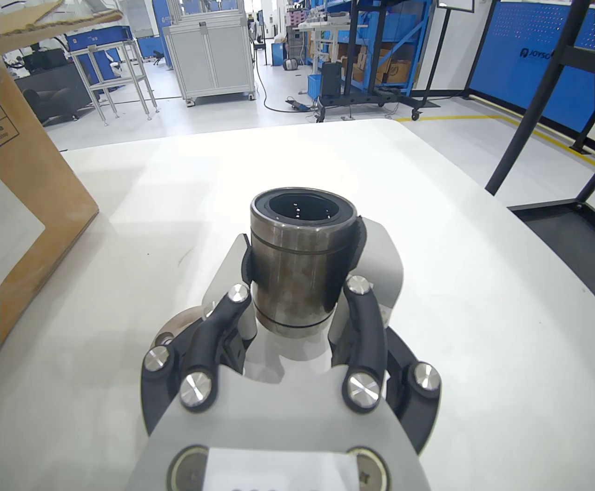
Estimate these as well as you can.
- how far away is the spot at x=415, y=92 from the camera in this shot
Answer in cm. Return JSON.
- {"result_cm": 273}
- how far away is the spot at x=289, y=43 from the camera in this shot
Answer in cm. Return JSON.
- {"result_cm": 495}
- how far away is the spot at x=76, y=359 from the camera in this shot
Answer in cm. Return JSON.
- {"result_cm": 15}
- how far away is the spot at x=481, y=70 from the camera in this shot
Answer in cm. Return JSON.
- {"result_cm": 251}
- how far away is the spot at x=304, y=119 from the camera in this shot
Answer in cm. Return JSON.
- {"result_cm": 227}
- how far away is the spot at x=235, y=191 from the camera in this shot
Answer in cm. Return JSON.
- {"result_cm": 28}
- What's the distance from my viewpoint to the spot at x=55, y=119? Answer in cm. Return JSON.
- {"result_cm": 311}
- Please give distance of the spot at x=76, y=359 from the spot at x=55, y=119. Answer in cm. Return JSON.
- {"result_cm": 490}
